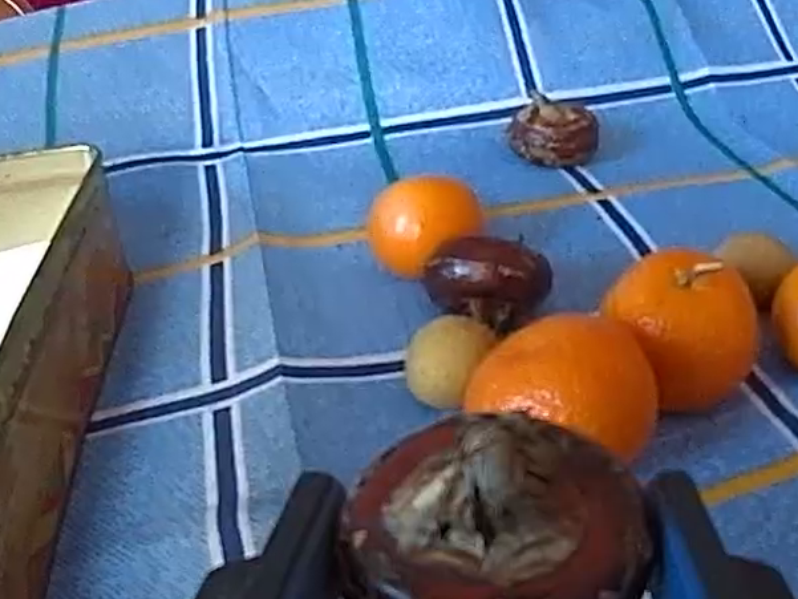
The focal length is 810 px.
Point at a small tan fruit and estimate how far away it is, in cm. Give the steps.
Position in the image: (446, 348)
Edges: (420, 399), (467, 318)
Span in the image = √((467 - 420)² + (399 - 318)²) = 94 px
Actual span ≈ 2.6 cm
Distance = focal length · actual span / span in the image = 810 · 2.6 / 94 = 22.4 cm
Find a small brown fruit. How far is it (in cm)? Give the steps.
Position in the image: (557, 133)
Edges: (510, 123), (598, 144)
Span in the image = √((598 - 510)² + (144 - 123)²) = 90 px
Actual span ≈ 3.9 cm
Distance = focal length · actual span / span in the image = 810 · 3.9 / 90 = 35.1 cm
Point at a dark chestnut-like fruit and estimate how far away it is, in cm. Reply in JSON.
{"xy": [498, 546], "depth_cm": 9.6}
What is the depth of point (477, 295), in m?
0.241
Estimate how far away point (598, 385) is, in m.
0.185
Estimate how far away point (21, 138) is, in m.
0.333
